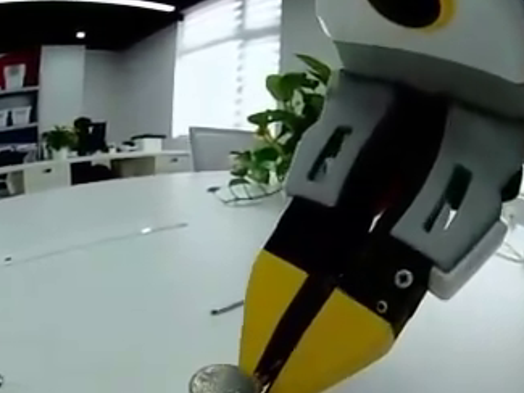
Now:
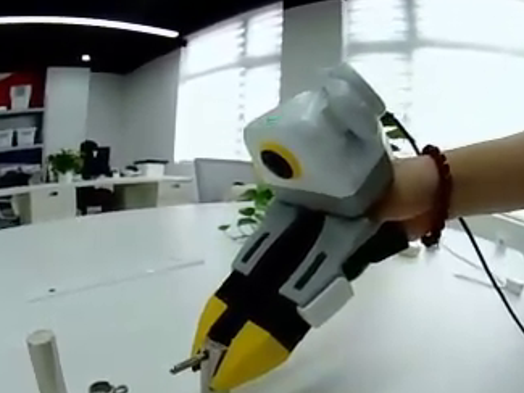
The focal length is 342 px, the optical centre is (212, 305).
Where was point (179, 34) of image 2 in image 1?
[176, 8]
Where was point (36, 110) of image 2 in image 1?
[30, 89]
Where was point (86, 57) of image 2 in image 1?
[81, 34]
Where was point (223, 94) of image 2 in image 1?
[221, 67]
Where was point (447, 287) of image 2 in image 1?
hidden
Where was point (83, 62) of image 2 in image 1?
[77, 39]
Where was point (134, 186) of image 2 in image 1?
[130, 160]
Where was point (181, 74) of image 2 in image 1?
[178, 49]
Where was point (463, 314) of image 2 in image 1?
[487, 286]
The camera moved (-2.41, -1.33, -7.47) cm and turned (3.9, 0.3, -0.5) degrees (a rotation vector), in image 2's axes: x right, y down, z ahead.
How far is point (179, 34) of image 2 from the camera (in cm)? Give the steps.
In image 1: (176, 8)
Lens distortion: too large to triangulate
Depth ≈ 358.3 cm
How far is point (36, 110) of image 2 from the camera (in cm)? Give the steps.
In image 1: (30, 89)
Lens distortion: too large to triangulate
Depth ≈ 396.5 cm
